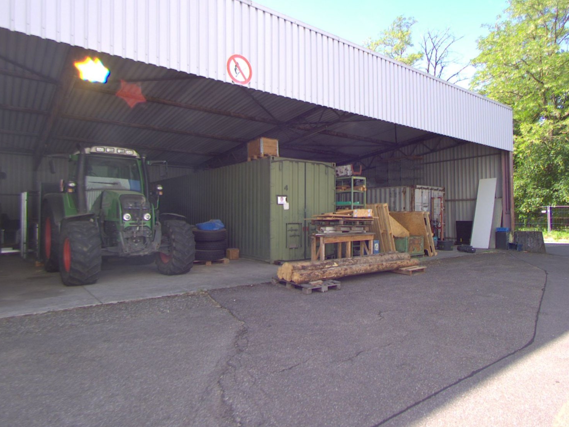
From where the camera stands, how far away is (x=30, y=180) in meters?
17.8

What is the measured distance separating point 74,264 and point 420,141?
16169 millimetres

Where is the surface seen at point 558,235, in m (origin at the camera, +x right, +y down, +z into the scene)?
(16.46, 1.26, 22.17)

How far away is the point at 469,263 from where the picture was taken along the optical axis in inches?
408

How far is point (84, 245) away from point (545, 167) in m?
29.1

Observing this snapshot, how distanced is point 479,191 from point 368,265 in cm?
1068

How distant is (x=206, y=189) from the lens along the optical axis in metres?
13.6

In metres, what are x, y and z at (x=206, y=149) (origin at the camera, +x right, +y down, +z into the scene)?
(-3.92, -3.07, 19.37)

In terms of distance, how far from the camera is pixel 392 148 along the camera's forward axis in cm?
2011

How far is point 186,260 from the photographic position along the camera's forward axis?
8671mm

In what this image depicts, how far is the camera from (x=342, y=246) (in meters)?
11.6

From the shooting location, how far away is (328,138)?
725 inches

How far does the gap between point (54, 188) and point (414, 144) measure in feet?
51.1

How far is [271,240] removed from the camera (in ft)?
34.0

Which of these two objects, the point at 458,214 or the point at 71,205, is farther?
the point at 458,214

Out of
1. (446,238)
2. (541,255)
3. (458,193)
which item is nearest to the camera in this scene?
(541,255)

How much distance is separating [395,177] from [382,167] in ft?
6.40

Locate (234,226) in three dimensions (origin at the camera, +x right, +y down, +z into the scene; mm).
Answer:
(-1558, 382, 12018)

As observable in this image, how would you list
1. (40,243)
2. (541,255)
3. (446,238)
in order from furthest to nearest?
1. (446,238)
2. (541,255)
3. (40,243)

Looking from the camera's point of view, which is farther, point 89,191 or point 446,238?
point 446,238

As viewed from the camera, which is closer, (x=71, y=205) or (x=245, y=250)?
(x=71, y=205)

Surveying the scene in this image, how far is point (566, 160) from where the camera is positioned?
22.2m

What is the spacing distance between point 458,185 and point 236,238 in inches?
435
